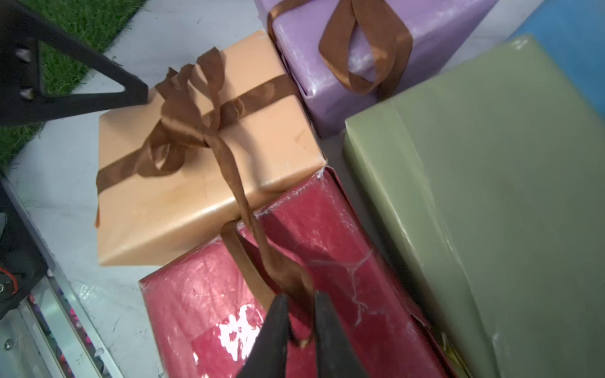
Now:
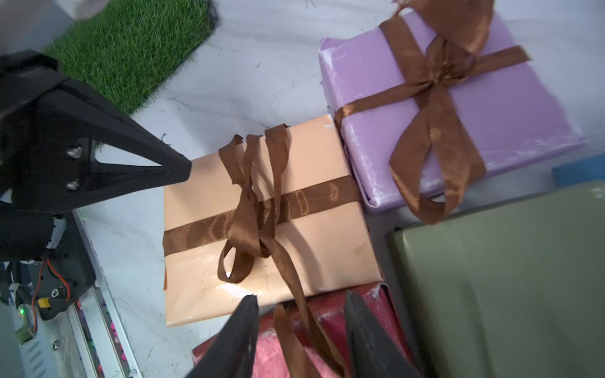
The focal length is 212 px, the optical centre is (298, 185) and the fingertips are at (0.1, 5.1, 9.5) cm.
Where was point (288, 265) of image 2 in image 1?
[228, 158]
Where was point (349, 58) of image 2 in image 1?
out of view
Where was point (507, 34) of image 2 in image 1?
out of view
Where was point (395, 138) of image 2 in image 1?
[323, 27]
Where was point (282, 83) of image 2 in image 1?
[224, 33]
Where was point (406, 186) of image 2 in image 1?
[333, 65]
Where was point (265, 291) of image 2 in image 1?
[203, 199]
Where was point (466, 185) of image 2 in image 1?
[394, 53]
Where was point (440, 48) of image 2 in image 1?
out of view
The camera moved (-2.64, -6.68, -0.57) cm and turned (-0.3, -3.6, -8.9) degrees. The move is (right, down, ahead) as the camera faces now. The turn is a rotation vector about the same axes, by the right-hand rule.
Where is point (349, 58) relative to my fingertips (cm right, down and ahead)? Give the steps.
In image 1: out of view, so can't triangulate
Depth ≈ 17.3 cm
Right of the camera ≈ 4.1 cm
Down from the camera ≈ -9.6 cm
From the fingertips = (right, down, depth) - fingertips = (4.1, -9.6, 17.3) - (0.1, 5.1, 9.5) = (4.0, -14.7, 7.8) cm
Is that point where the fingertips would close? no
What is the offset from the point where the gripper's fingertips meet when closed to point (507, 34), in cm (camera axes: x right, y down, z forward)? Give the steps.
In image 1: out of view, so can't triangulate
Depth ≈ 15.2 cm
Right of the camera ≈ 15.0 cm
Down from the camera ≈ -10.1 cm
From the fingertips = (right, down, depth) - fingertips = (15.0, -10.1, 15.2) - (0.1, 5.1, 9.5) = (14.9, -15.2, 5.7) cm
Is that point where the fingertips would close? no
